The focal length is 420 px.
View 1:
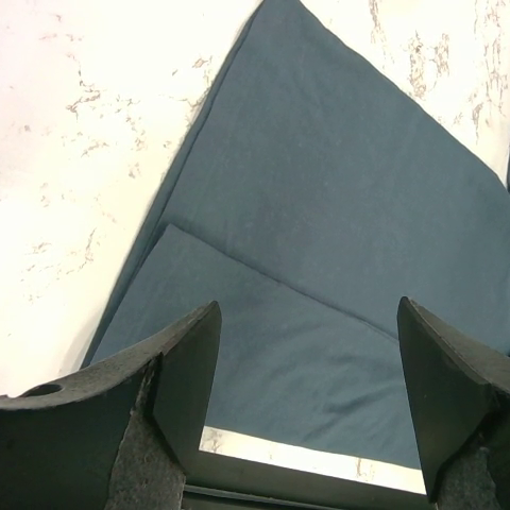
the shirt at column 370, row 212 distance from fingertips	275 millimeters
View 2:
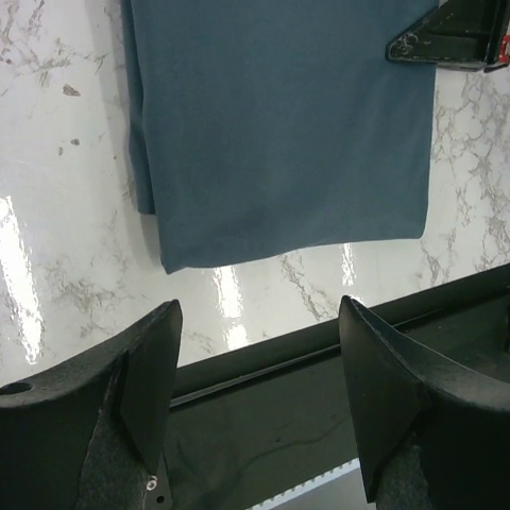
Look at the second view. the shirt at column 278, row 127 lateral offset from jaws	right: 15 millimeters
